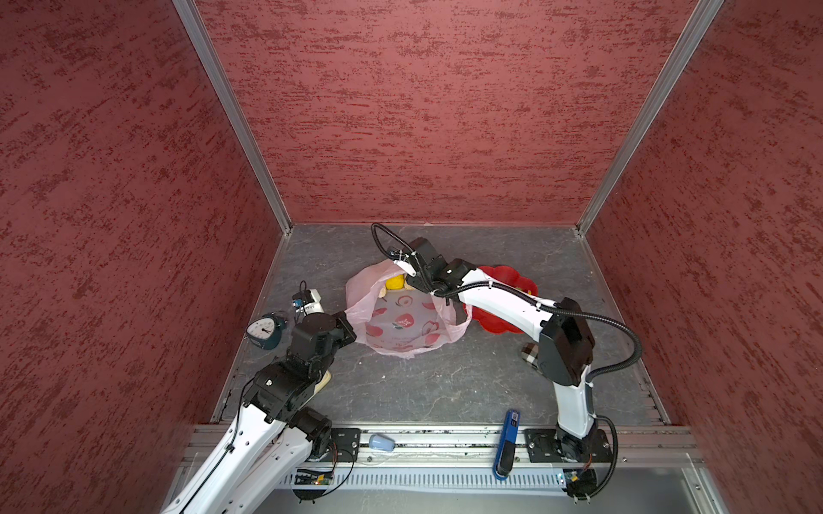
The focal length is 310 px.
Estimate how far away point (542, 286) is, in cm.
106.7
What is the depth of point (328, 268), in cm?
110.7
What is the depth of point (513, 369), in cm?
88.3
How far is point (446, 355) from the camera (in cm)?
90.7
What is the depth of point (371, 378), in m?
0.86
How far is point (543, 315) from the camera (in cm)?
51.6
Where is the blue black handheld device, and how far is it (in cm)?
(513, 417), 76.7 cm
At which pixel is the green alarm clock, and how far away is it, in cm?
(262, 330), 89.7 cm
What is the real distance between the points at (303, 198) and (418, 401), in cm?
82.1
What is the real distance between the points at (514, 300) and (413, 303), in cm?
50.3
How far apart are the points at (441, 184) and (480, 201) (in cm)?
17.1
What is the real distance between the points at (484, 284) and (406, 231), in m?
0.69
